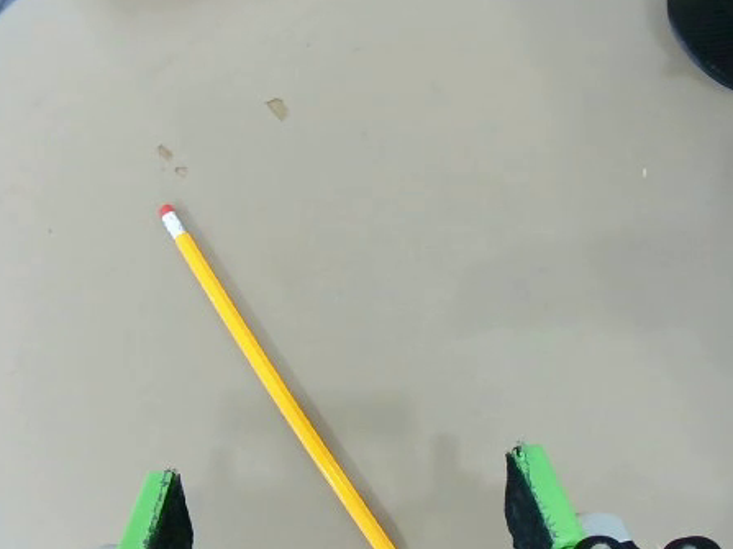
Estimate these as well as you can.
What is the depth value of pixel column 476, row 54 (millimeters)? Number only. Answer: 263
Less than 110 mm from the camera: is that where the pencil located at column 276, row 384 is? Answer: no
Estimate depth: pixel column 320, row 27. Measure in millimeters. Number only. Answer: 272
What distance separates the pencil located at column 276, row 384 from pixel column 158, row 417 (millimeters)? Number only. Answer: 59
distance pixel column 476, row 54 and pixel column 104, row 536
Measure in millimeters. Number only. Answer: 287
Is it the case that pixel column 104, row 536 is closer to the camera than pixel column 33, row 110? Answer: yes
